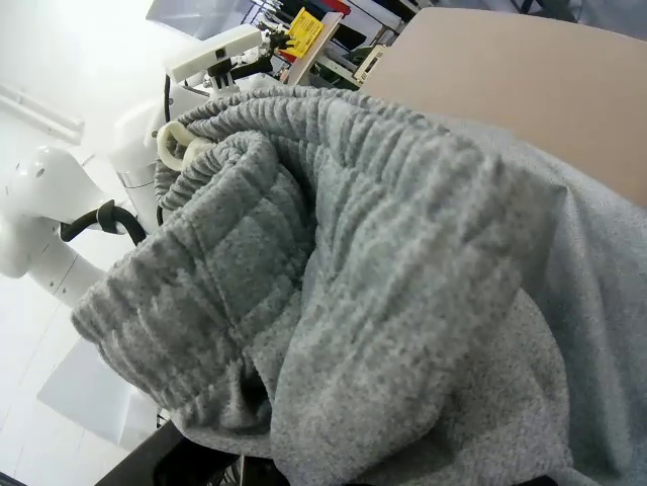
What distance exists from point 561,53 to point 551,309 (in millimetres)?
210

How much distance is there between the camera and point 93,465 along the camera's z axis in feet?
6.631

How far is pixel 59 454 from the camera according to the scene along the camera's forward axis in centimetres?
188.0

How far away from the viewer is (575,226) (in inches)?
6.34

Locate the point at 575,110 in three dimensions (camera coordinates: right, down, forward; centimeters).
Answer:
(16.8, -9.5, 19.0)

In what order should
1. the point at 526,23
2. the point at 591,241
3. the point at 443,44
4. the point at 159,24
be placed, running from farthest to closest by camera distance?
the point at 159,24 > the point at 443,44 > the point at 526,23 > the point at 591,241

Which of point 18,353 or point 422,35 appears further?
point 18,353

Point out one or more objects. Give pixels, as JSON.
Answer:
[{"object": "ribbed waistband", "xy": [304, 203]}]

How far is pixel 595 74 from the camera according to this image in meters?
0.180

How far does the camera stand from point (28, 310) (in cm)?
245.0

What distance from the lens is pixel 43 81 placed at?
3020 millimetres

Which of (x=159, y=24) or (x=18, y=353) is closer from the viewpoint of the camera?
(x=18, y=353)

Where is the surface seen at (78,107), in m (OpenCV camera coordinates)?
(-2.819, -1.664, 3.312)

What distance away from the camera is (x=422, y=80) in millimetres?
431

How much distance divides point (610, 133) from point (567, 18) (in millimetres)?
1898

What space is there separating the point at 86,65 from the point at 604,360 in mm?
4490

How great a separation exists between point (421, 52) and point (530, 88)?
29.0 cm

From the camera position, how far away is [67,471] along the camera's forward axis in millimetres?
1833
